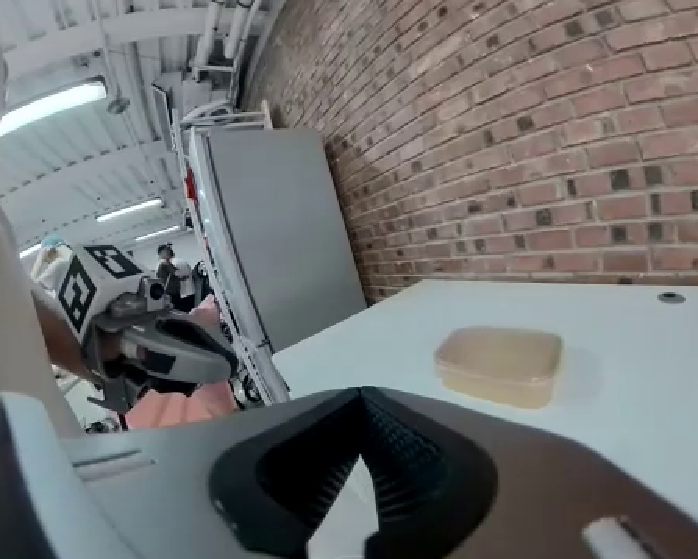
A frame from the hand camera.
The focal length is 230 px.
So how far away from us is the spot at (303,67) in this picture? 102 centimeters
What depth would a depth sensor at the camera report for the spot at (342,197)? 113 centimeters
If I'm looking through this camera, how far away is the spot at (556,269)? 47 centimeters
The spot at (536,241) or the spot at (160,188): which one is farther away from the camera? the spot at (160,188)
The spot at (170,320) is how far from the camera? 21 centimeters
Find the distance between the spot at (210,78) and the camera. 151 centimeters
